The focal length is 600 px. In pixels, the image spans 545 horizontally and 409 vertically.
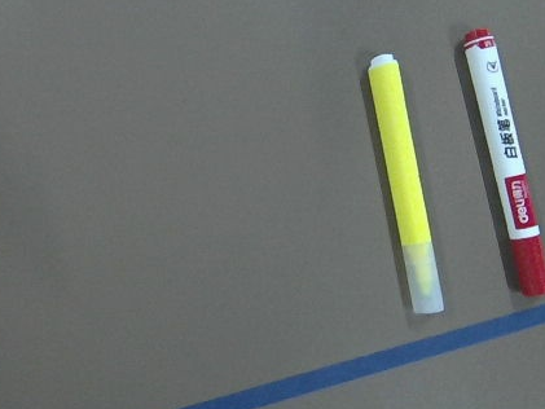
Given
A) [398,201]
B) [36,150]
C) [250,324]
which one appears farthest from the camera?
[398,201]

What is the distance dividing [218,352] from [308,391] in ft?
0.154

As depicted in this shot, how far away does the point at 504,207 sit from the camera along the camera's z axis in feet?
1.013

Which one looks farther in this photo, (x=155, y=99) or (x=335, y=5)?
(x=335, y=5)

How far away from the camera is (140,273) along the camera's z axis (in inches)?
10.21

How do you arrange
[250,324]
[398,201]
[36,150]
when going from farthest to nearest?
[398,201], [250,324], [36,150]

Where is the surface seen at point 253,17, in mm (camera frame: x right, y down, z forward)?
(-9, -86, 277)

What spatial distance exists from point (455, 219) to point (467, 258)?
2.0cm

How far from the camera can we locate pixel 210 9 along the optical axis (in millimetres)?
272

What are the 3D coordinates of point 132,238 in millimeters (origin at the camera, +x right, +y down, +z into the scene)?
(-61, 15, 259)

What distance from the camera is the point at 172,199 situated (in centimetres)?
26.4

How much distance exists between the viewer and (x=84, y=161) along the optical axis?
255 mm

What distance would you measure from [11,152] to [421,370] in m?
0.212

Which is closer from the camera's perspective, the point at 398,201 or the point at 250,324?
the point at 250,324

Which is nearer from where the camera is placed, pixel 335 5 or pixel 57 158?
pixel 57 158

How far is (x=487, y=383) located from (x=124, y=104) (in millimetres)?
217

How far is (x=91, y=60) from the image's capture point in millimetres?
257

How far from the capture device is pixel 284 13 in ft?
0.920

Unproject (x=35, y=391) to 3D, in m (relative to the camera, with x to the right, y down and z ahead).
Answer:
(-0.099, 0.079, 0.247)

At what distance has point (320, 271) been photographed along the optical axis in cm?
28.0

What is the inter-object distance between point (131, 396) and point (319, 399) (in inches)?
3.36

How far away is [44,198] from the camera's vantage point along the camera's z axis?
9.84 inches

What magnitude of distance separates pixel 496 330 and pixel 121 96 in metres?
0.211
